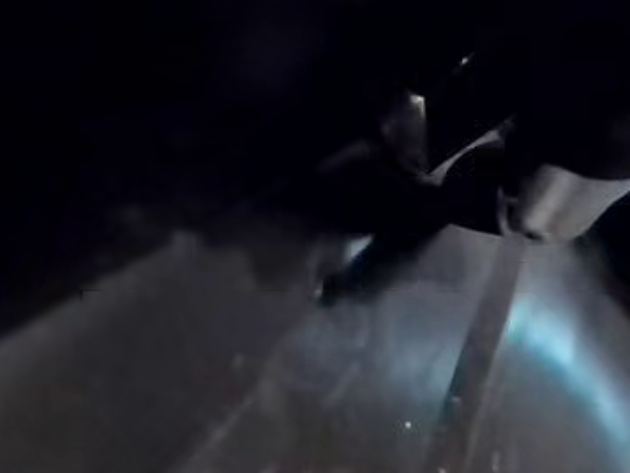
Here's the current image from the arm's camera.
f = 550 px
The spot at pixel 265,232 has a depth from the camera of 0.091 m.
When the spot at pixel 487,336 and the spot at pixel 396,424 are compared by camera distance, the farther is the spot at pixel 487,336.
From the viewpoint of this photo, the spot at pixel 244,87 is 0.082 m away.
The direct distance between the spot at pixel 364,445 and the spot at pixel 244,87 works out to 0.057 m.
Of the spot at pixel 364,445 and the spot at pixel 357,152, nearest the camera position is the spot at pixel 364,445.
